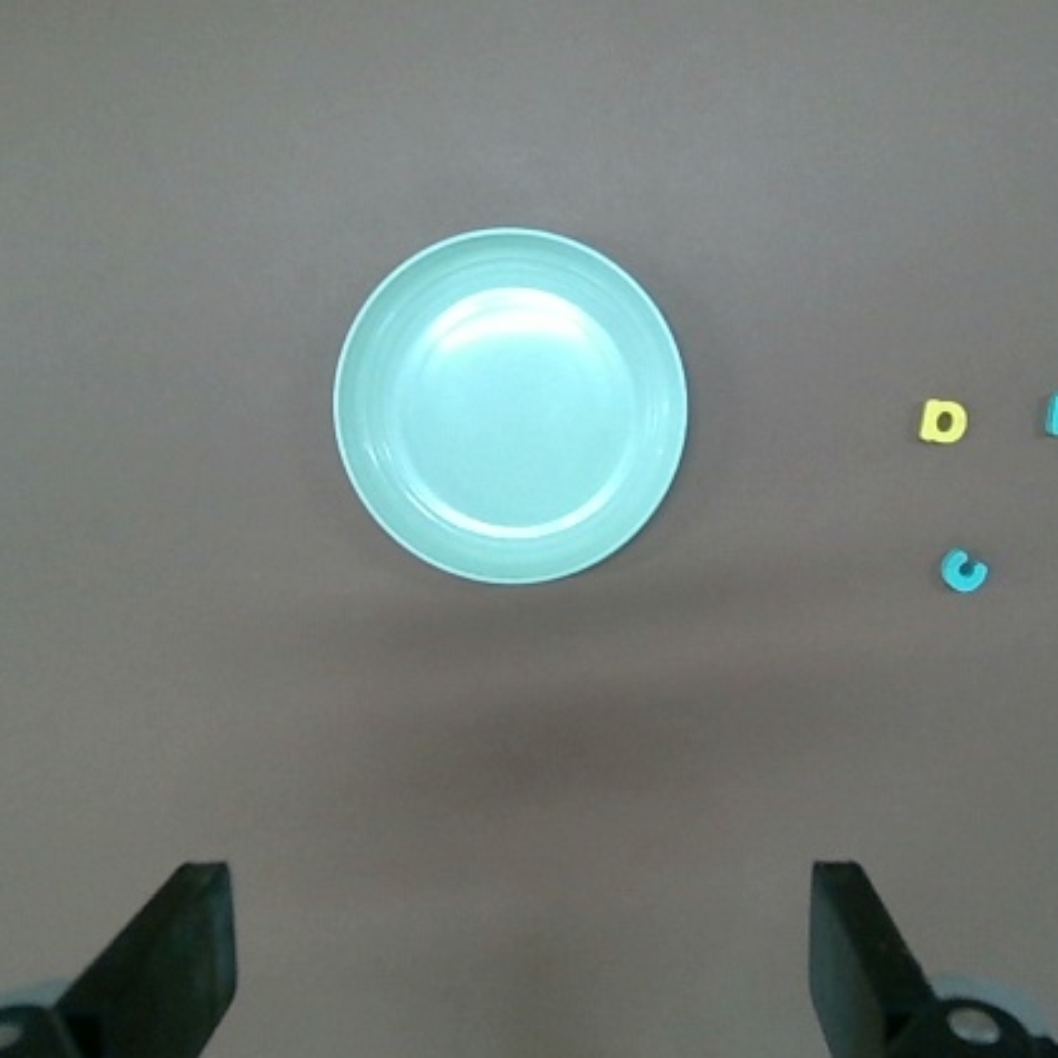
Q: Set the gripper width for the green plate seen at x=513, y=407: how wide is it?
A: About 19.7 cm.
